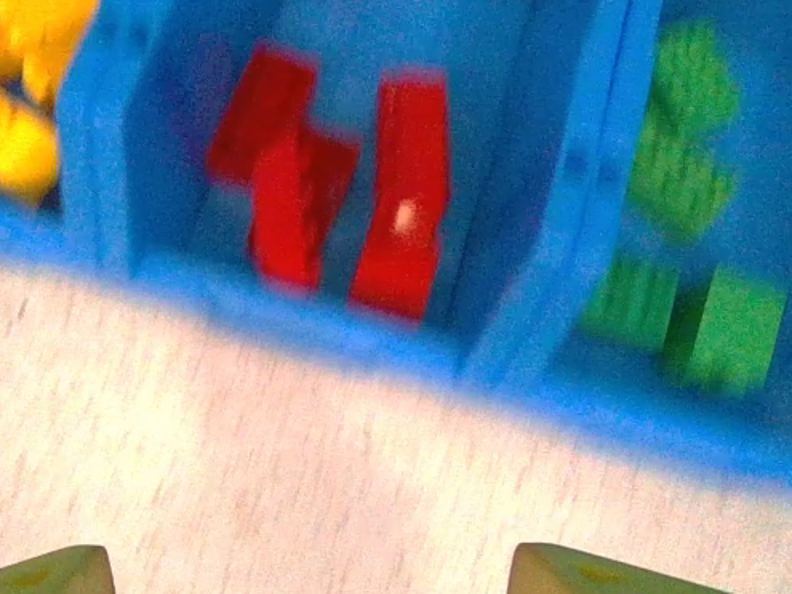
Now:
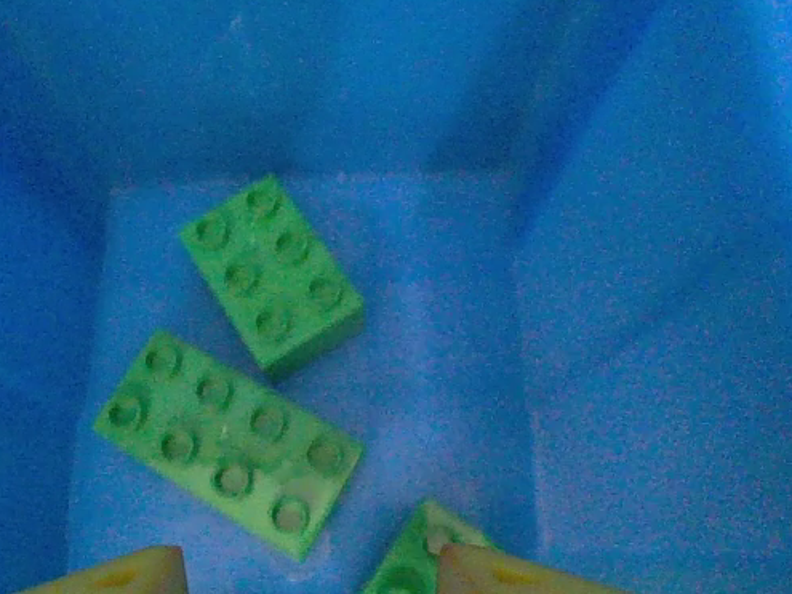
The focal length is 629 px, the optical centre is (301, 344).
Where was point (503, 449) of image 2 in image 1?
[776, 195]
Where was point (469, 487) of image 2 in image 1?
[754, 208]
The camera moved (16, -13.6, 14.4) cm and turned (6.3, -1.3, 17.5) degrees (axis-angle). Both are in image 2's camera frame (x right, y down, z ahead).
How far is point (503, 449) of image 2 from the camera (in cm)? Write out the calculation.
Same point in image 1: (776, 195)
Lens distortion: small
Corrected for the turn = (776, 195) rotated by (-6.3, 1.3, -17.5) degrees = (727, 129)
Disparity in y = 129 − 449 = -320 px
Pixels from centre = 129 − 344 = -215 px
Depth = (focal length × move down − pixels from centre × move ahead) / disparity = (629 × (-13.6) − (-215) × 14.4) / (-320) = (-8554.4 − (-3096)) / (-320) = -5458.4 / (-320) = 17.1 cm
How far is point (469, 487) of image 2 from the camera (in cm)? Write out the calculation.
Same point in image 1: (754, 208)
Lens distortion: small
Corrected for the turn = (754, 208) rotated by (-6.3, 1.3, -17.5) degrees = (711, 147)
Disparity in y = 147 − 487 = -340 px
Pixels from centre = 147 − 344 = -197 px
Depth = (focal length × move down − pixels from centre × move ahead) / disparity = (629 × (-13.6) − (-197) × 14.4) / (-340) = (-8554.4 − (-2836.8)) / (-340) = -5717.6 / (-340) = 16.8 cm
